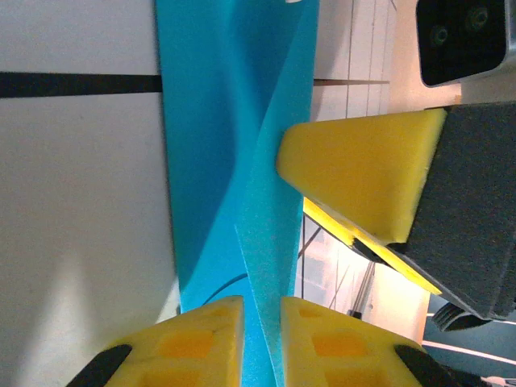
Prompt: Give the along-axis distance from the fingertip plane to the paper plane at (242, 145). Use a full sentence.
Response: Ignoring sideways offset, the paper plane at (242, 145) is ahead of the fingertips along the gripper's axis by 37 mm.

